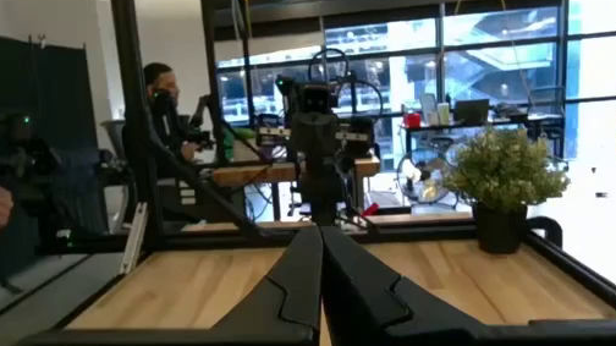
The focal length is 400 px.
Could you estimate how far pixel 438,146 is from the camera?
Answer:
About 4.416 metres
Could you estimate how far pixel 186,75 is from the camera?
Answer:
About 3.982 metres
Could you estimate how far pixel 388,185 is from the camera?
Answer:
About 4.346 metres
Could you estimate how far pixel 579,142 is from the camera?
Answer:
About 4.308 metres
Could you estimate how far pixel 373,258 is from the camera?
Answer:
About 0.085 metres
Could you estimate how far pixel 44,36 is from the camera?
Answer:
About 3.176 metres
